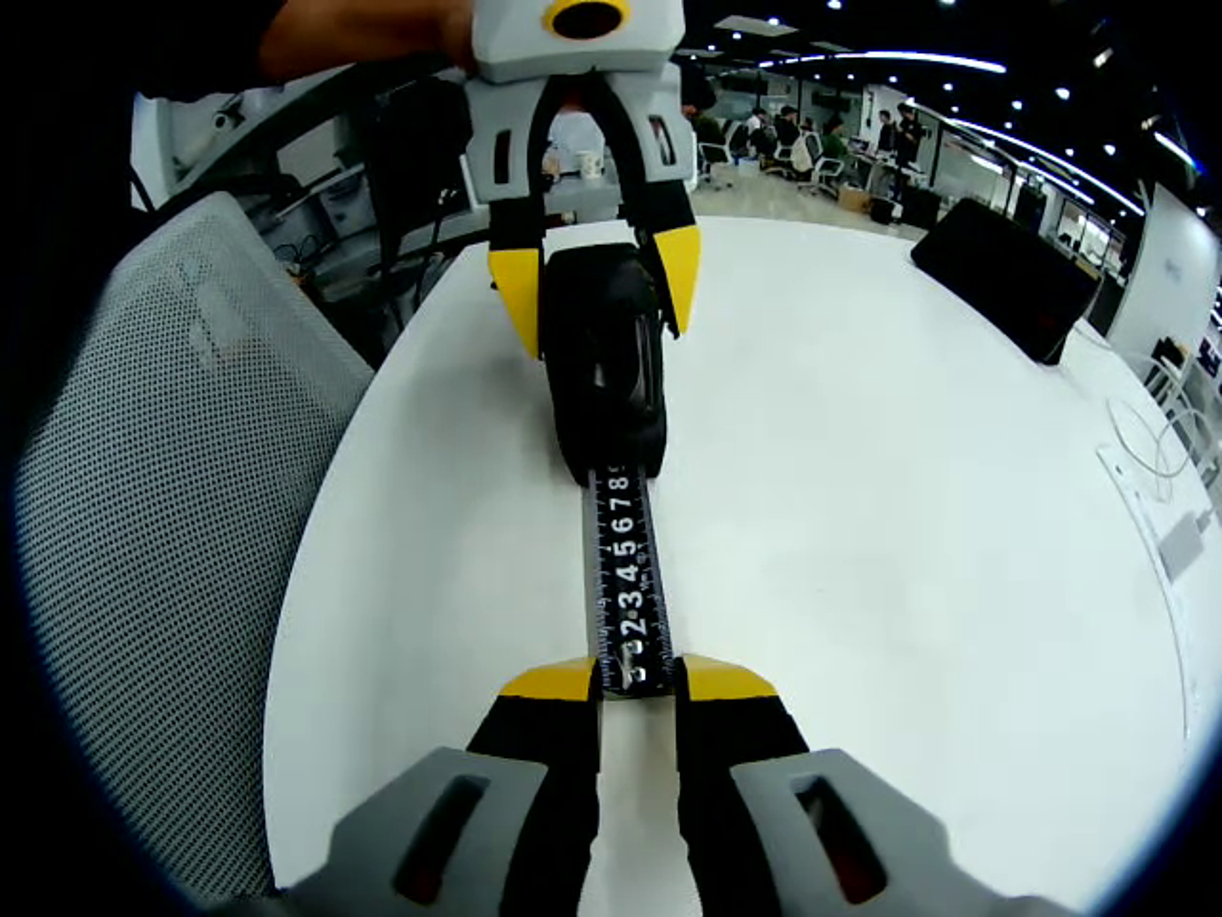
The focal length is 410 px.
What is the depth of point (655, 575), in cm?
13.4
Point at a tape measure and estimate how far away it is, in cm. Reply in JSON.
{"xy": [631, 602], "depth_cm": 12.8}
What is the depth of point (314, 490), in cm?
20.4
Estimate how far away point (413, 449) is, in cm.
19.7
